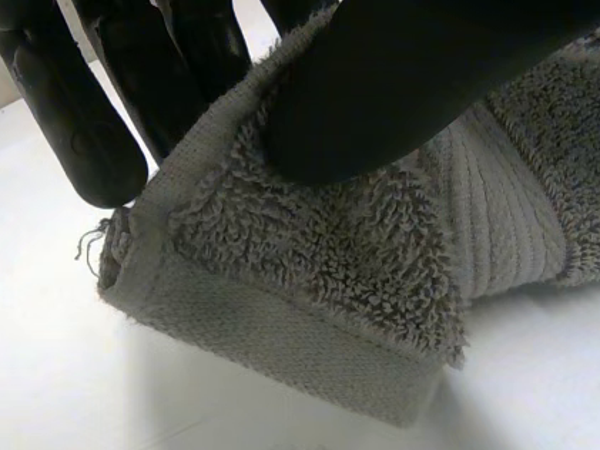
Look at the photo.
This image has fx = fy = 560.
Query: How far from pixel <566, 365> is pixel <146, 392>?
A: 3 inches
B: 2 inches
C: 6 inches
Result: C
Query: Which one is closer to the lens, pixel <146, 392> or pixel <539, 446>, in this image?
A: pixel <146, 392>
B: pixel <539, 446>
Result: B
Query: depth from camera for pixel <221, 405>
A: 7 inches
B: 3 inches
Result: A
Query: From the camera's point of view, is pixel <191, 420> more than 20 inches away?
A: Yes
B: No
Result: B
Query: distance camera pixel <495, 299>
A: 5 inches
B: 7 inches
Result: B
Query: Compute the norm of the vector from pixel <495, 299> to pixel <539, 446>.
A: 1 inch
B: 2 inches
C: 5 inches
D: 3 inches
Result: B
Query: In the actual world, pixel <191, 420> is how far from pixel <592, 286>?
A: 5 inches
B: 9 inches
C: 15 inches
D: 24 inches
Result: A
